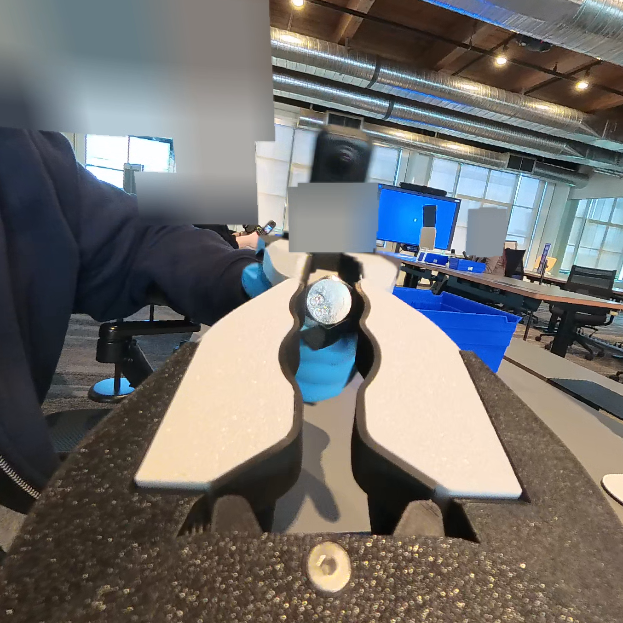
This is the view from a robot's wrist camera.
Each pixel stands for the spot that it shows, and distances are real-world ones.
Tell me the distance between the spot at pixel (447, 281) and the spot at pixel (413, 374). 340.0 cm.
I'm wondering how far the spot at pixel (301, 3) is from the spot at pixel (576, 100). 373.3 cm.
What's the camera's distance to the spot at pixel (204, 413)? 7.7 cm.
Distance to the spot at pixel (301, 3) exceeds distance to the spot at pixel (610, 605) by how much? 354.5 cm.
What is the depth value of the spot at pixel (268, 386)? 8.3 cm.
